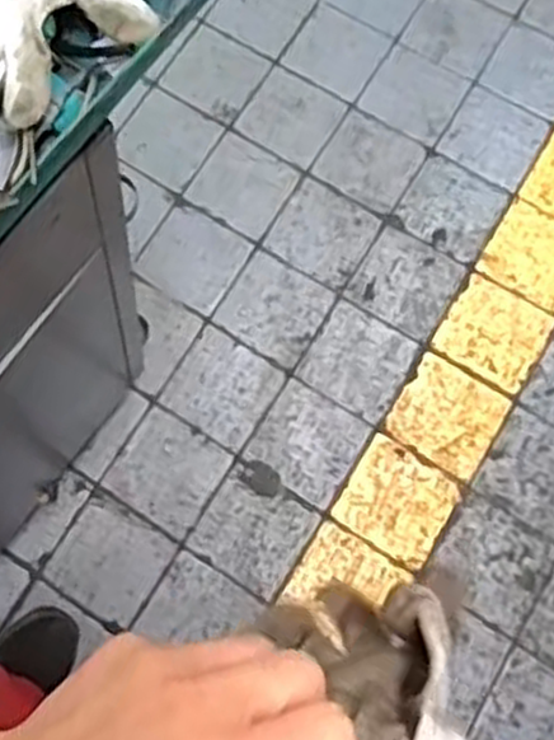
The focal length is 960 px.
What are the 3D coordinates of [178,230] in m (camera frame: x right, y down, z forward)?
(-0.166, -0.234, 1.592)

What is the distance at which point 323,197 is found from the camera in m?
1.62

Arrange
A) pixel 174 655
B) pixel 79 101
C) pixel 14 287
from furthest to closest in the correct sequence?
pixel 14 287, pixel 79 101, pixel 174 655

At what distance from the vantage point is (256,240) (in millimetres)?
1600

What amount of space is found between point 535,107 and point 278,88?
1.442 feet

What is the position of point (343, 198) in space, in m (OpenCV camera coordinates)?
(0.109, -0.290, 1.627)

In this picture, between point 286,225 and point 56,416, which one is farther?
point 286,225

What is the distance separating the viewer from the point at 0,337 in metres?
0.75

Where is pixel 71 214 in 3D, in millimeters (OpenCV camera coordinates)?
(-155, -118, 708)

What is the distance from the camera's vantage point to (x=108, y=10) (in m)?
0.63

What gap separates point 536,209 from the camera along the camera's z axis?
5.426 feet

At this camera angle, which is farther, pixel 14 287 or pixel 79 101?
pixel 14 287

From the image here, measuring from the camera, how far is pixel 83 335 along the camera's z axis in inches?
45.89

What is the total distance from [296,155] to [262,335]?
12.70 inches

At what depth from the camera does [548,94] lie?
1701mm

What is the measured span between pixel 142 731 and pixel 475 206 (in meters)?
1.40

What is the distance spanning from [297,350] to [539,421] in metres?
0.38

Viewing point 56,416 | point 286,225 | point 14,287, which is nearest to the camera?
point 14,287

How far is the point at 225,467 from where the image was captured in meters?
1.51

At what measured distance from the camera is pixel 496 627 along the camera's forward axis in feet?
4.94

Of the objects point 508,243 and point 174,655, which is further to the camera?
point 508,243

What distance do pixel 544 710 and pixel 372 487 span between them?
37.2cm

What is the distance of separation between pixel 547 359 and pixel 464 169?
33.8cm
